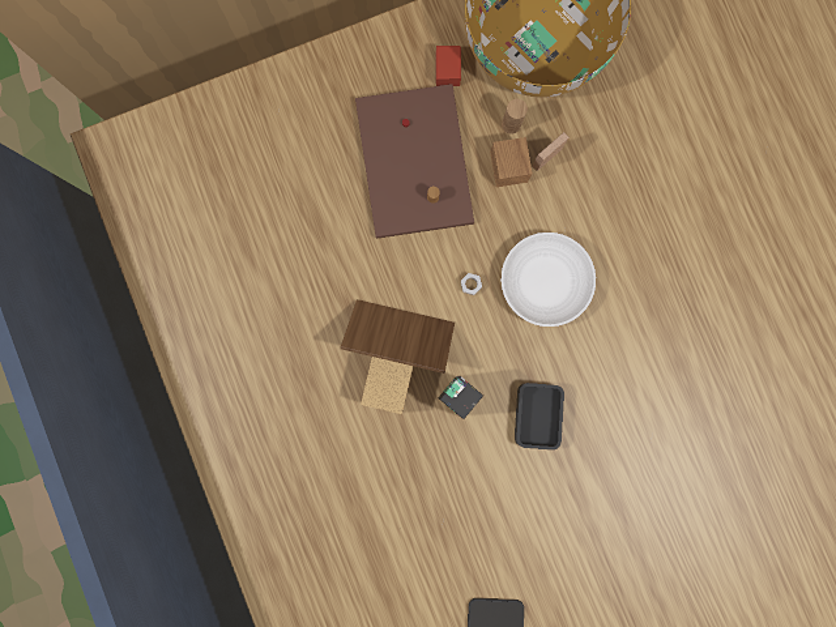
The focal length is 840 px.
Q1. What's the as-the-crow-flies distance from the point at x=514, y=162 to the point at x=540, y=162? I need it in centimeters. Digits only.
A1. 4

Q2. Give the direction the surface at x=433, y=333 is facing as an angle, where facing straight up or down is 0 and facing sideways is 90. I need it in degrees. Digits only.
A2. 44

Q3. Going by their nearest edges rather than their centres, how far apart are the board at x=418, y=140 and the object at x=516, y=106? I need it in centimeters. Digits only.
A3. 6

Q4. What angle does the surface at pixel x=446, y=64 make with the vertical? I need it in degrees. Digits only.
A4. 90

